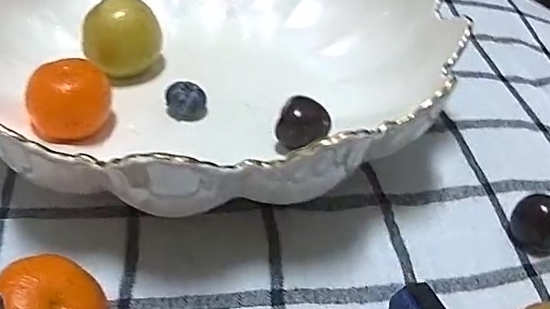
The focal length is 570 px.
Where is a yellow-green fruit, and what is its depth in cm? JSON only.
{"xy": [122, 33], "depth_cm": 30.7}
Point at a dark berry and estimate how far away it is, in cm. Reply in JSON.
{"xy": [536, 224], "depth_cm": 21.7}
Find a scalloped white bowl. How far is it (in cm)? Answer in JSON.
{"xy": [271, 12], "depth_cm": 38.2}
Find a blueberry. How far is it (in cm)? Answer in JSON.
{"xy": [184, 96], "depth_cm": 29.3}
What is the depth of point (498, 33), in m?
0.373
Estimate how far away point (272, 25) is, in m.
0.377
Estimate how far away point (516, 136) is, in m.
0.287
